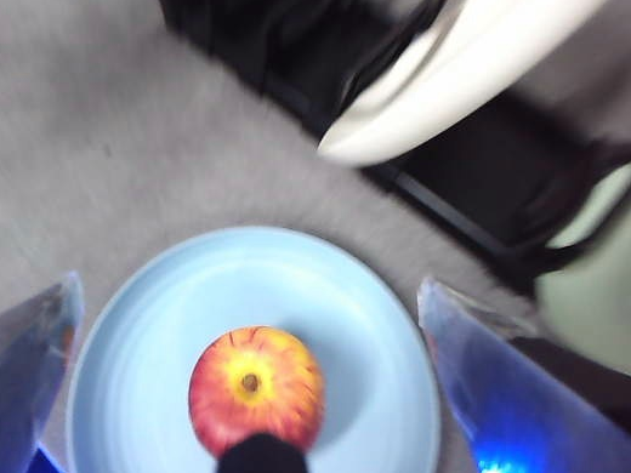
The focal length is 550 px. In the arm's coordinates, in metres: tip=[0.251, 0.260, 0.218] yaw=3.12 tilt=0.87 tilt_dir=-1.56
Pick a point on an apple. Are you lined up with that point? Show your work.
Apple: at (256, 380)
Spot straight below the gripper: (261, 387)
Gap right in the image ≈ -0.002 m
Gap up in the image ≈ 0.003 m
Image right, in the arm's axes = (cos(yaw), sin(yaw)) = (cos(3.12), sin(3.12)) = (-1.000, 0.022)
Image up, in the arm's axes = (-sin(yaw), cos(yaw)) = (-0.022, -1.000)
Move = gap right · image right + gap up · image up = -0.002 · (-1.000, 0.022) + 0.003 · (-0.022, -1.000) = (0.002, -0.003) m
Goal = tip + move = (0.251, 0.260) + (0.002, -0.003) = (0.253, 0.257) m
Distance to move = √(0.002² + (-0.003)²) = 0.004 m
Lined up (within 0.02 m)? 0.004 < 0.02, so yes
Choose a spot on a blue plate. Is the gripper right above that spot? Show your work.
Blue plate: at (223, 280)
Spot straight below the gripper: (261, 387)
Gap right in the image ≈ -0.025 m
Gap up in the image ≈ 0.070 m
Image right, in the arm's axes = (cos(yaw), sin(yaw)) = (cos(3.12), sin(3.12)) = (-1.000, 0.022)
Image up, in the arm's axes = (-sin(yaw), cos(yaw)) = (-0.022, -1.000)
Move = gap right · image right + gap up · image up = -0.025 · (-1.000, 0.022) + 0.070 · (-0.022, -1.000) = (0.023, -0.071) m
Goal = tip + move = (0.251, 0.260) + (0.023, -0.071) = (0.274, 0.189) m
Distance to move = √(0.023² + (-0.071)²) = 0.075 m
Lined up (within 0.02 m)? 0.075 ≥ 0.02, so no
